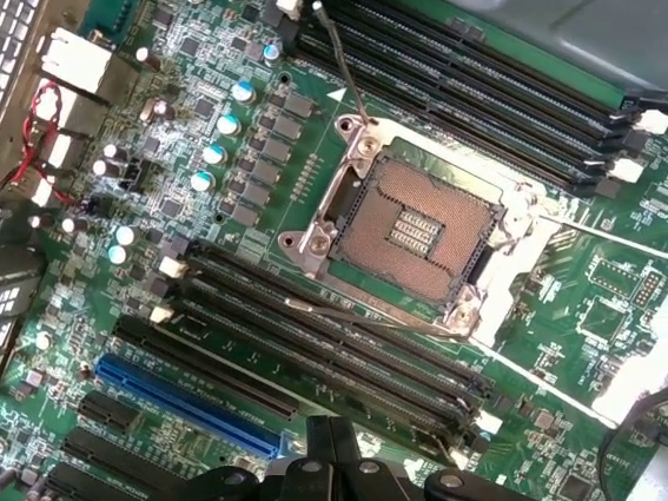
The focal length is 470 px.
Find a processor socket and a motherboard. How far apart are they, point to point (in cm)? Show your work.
Processor socket: pixel (415, 230), depth ≈ 20.3 cm
Motherboard: pixel (209, 106), depth ≈ 20.2 cm
Gap in the image plane ≈ 10.5 cm
Depth gap = 20.3 − 20.2 = 0.1 cm
Straight-line distance = √(gap in the image plane² + depth gap²) = √(10.5² + 0.1²) = 10.5 cm
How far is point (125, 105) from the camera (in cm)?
20.4
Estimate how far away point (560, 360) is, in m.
0.206
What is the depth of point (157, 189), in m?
0.208
